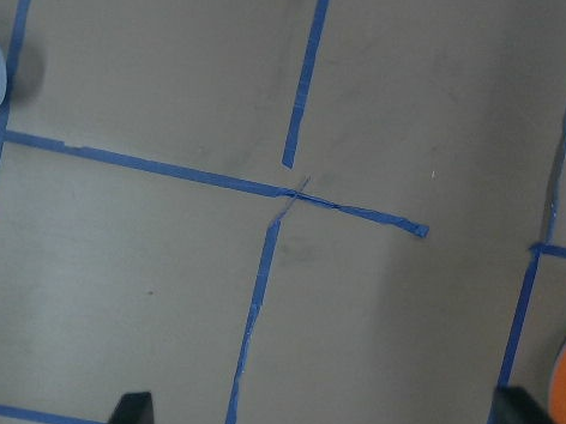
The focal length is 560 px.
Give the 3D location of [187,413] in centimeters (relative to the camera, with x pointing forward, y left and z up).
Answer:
(49.4, 8.4, -17.8)

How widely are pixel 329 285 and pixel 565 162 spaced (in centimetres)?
23.7

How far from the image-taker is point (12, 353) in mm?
479

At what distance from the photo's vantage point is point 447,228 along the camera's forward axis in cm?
49.5

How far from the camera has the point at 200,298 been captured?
0.486 metres

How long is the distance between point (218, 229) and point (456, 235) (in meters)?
0.210

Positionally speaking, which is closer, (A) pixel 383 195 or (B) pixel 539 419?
(B) pixel 539 419

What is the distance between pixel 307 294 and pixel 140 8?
0.924ft

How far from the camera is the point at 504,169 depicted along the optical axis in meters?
0.494

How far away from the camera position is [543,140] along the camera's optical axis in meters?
0.494

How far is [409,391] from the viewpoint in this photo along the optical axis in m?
0.505

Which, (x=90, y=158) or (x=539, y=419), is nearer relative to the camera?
(x=539, y=419)

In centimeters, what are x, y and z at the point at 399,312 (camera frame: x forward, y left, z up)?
(49.9, -10.4, -8.9)

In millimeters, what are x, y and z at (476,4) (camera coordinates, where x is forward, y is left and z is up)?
(480, -167, 180)

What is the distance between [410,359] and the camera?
503mm

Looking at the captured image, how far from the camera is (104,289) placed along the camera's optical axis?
0.480 m

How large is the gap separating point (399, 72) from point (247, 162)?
0.501 feet

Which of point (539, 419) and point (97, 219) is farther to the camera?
point (97, 219)

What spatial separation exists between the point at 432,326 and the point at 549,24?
11.22 inches

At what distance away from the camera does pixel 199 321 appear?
48.8 cm

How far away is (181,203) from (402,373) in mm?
248
